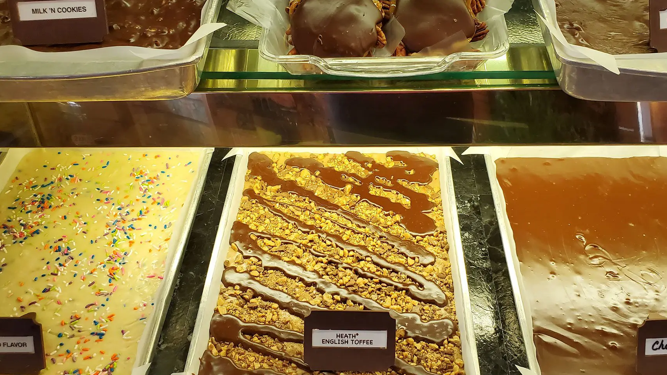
The distance between the lens and the brown label holder located at <59, 25> is 73.6 centimetres.
The heath english toffee fudge located at <339, 270> and the brown label holder located at <59, 25> are 45.3 centimetres apart.
The distance from the camera to the heath english toffee fudge located at <339, 270> comes out to 100.0 centimetres.
